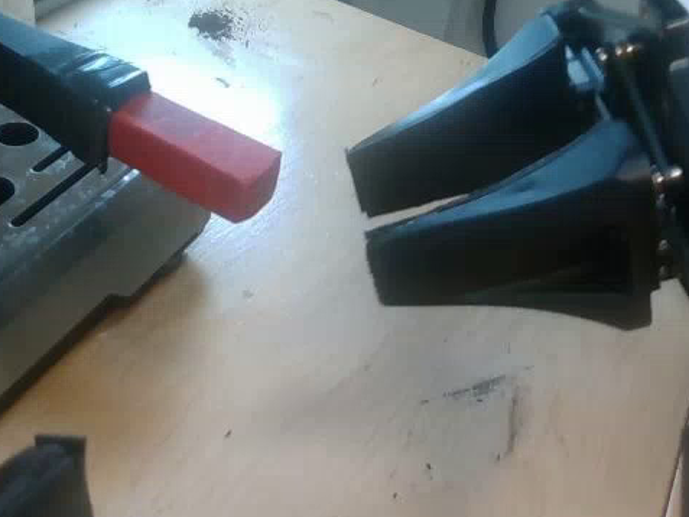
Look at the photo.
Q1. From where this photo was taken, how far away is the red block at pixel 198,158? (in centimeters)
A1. The depth is 25.0 centimeters.

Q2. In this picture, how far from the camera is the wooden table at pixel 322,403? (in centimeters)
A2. Maybe 38.4 centimeters.

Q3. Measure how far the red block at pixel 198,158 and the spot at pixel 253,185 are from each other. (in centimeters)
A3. I get 1.7 centimeters.

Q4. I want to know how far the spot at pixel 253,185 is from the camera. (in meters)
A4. About 0.249 meters.

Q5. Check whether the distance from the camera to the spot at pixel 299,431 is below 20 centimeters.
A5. No.

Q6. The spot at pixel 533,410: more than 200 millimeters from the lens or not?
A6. Yes.

